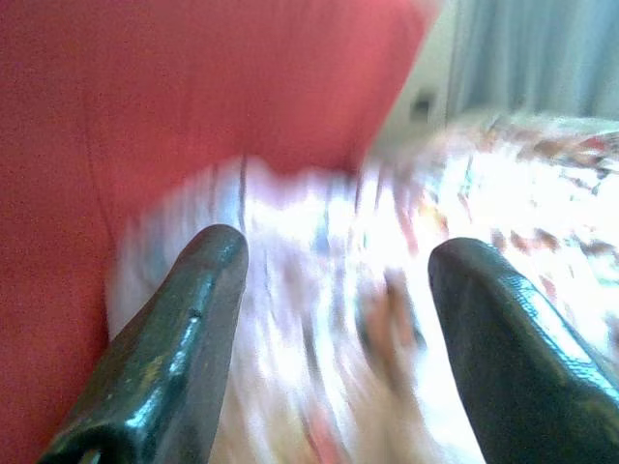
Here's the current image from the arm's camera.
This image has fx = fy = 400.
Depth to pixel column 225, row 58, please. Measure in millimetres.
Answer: 407 mm
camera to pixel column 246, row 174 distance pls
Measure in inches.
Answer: 21.3 in
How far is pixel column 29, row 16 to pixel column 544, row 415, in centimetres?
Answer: 34.4 cm
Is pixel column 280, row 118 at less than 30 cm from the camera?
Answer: nope
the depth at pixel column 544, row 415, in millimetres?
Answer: 58 mm
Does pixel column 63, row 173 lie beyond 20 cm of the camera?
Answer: yep
